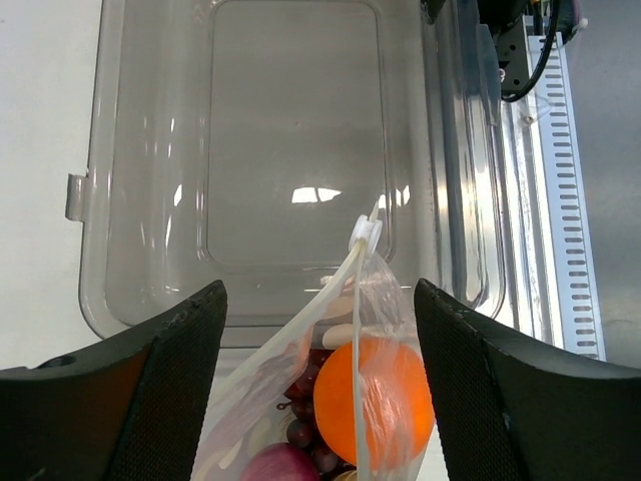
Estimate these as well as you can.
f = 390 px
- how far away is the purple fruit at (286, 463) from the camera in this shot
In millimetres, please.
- Maybe 262 mm.
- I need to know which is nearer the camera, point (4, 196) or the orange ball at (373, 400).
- The nearer one is the orange ball at (373, 400).
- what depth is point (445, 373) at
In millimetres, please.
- Point (445, 373) sits about 115 mm away.
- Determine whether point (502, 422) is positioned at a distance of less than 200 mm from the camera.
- yep
